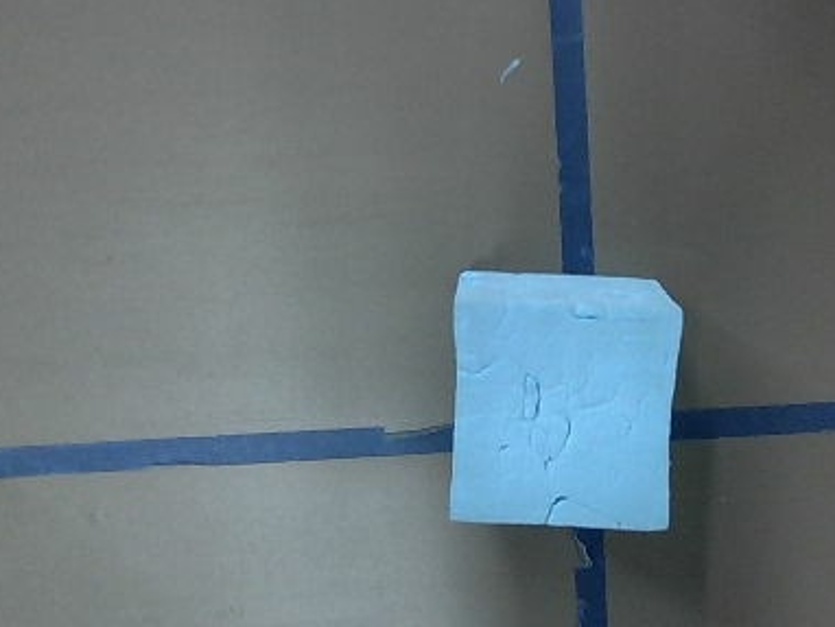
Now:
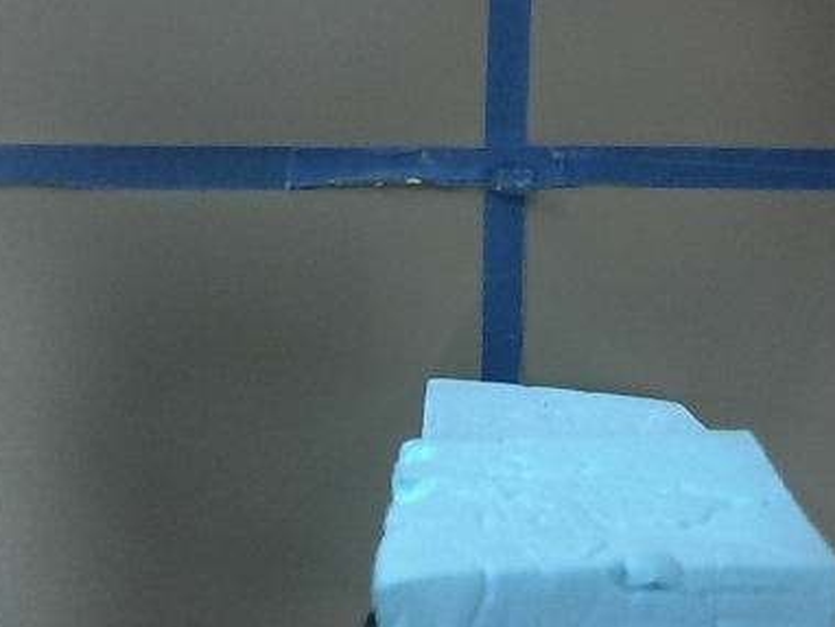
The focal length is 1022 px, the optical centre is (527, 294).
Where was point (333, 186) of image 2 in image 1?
out of view
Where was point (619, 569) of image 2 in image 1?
moved
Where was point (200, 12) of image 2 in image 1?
out of view
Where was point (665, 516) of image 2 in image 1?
moved
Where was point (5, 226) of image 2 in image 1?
out of view
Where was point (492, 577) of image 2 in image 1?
moved
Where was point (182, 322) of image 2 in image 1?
out of view
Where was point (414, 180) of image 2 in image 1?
out of view
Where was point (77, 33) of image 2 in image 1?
out of view
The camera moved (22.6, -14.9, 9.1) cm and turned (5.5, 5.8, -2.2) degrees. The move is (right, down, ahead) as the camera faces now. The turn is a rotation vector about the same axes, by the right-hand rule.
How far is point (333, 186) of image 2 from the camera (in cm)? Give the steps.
Match in image 1: out of view, so can't triangulate
Depth by eye: about 23.8 cm
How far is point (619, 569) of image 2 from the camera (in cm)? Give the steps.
Match in image 1: it moved, so can't triangulate
Depth by eye: about 12.7 cm
